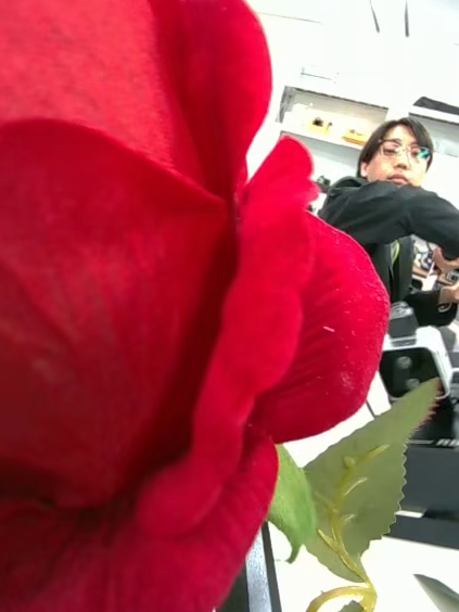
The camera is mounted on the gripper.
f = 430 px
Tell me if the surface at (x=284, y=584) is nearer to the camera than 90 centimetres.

Yes

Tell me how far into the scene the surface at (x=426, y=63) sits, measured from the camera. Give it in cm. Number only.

458.0

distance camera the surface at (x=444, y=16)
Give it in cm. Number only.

401.1

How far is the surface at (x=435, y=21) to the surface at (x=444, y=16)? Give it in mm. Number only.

141

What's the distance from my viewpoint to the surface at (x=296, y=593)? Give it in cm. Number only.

47.9

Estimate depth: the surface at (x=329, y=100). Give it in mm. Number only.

4836

